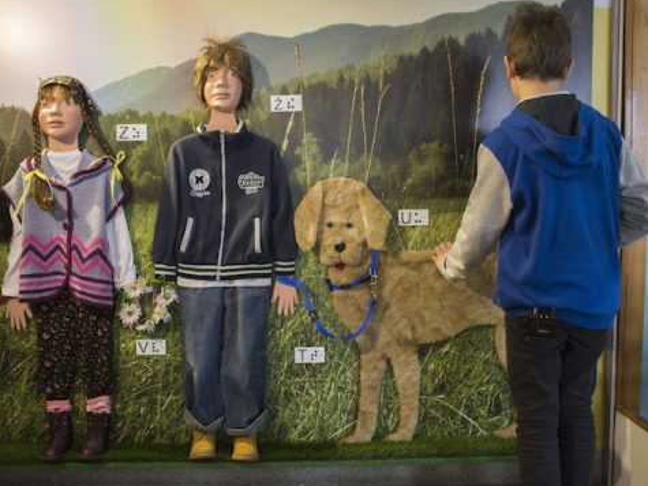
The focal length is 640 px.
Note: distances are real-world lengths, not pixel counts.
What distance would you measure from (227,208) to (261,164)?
21 cm

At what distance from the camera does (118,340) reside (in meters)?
2.52

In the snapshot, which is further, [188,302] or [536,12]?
[188,302]

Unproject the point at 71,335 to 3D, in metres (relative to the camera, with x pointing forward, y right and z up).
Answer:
(2.45, -0.98, -0.36)

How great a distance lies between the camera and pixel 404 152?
250 centimetres

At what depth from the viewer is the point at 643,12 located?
7.78 ft

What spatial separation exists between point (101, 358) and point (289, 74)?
132 centimetres

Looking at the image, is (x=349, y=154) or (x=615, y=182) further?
(x=349, y=154)

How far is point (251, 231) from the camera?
2396mm

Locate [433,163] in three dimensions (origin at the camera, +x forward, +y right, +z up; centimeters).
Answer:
(250, 42, 31)

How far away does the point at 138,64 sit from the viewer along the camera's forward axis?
8.14 ft

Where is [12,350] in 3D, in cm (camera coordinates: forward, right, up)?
(252, -125, -43)

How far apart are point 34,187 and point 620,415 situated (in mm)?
2404

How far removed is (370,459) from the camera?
250 cm

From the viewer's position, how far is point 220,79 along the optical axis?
238 cm

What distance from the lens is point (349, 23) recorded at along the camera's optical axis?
2.48m

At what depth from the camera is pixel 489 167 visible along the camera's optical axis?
1758 mm

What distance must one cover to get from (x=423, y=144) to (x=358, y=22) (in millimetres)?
533

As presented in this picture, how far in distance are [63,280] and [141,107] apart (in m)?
0.74

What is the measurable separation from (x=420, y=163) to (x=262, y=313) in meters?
0.85

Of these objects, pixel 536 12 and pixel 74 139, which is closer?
pixel 536 12
